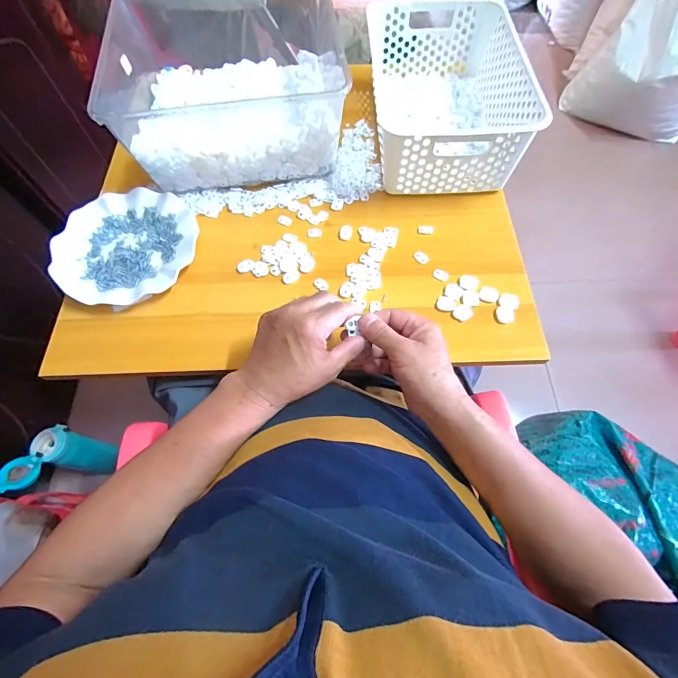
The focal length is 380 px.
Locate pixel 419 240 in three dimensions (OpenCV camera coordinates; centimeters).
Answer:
(11.0, -13.5, 51.4)

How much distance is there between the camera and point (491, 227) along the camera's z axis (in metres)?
0.518

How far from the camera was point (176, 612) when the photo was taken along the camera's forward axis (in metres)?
0.190

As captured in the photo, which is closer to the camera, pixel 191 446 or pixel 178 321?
pixel 191 446

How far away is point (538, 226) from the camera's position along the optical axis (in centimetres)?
128.1

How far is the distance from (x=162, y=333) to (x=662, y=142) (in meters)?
1.730

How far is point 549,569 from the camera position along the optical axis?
32.2cm

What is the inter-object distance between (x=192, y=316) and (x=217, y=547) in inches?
12.65

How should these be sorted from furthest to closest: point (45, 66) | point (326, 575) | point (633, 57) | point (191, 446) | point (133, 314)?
point (633, 57), point (45, 66), point (133, 314), point (191, 446), point (326, 575)

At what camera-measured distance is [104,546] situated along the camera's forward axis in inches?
11.67

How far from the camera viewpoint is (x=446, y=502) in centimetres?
29.1

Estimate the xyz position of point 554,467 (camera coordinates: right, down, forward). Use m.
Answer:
(0.343, 0.203, 0.601)

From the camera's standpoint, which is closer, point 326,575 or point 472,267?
point 326,575

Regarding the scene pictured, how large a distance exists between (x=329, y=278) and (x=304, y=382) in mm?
180

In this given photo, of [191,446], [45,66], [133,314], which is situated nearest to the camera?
[191,446]

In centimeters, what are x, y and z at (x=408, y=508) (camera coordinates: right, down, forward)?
(4.9, 12.1, 27.1)

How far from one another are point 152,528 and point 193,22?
3.664 ft

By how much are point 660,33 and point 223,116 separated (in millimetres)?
1296

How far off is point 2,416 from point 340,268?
0.714 m

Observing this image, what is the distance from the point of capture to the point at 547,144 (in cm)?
132.4

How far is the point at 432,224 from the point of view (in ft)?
1.722

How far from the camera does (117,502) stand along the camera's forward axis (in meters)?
0.307
